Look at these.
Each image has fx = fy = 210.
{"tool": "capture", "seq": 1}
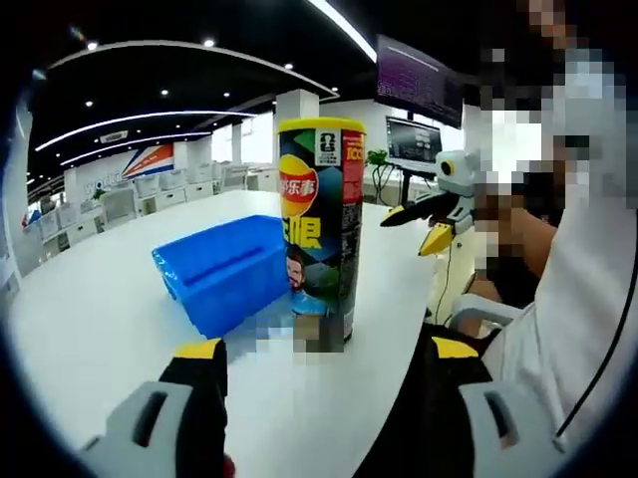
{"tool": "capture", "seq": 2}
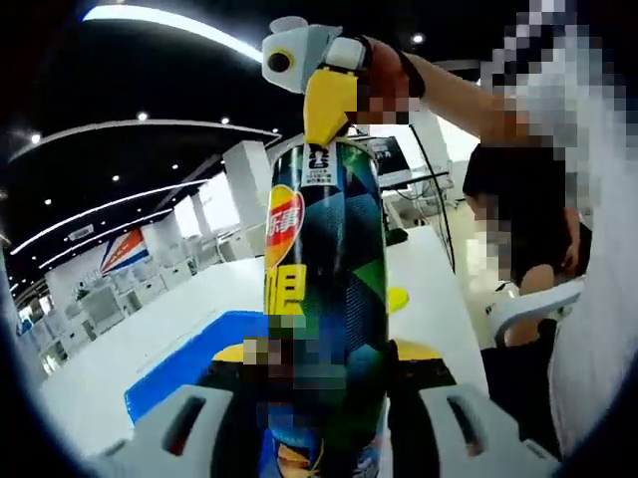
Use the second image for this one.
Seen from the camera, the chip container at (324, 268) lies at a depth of 0.09 m.
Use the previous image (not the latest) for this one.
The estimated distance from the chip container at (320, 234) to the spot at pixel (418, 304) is 0.20 m.
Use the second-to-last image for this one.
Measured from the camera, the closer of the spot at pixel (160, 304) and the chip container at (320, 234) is the chip container at (320, 234).
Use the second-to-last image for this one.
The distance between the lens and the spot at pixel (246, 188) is 2.82 m.
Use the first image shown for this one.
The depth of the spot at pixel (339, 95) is 4.22 m.
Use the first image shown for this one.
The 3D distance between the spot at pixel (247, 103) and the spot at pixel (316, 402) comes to 5.85 m.
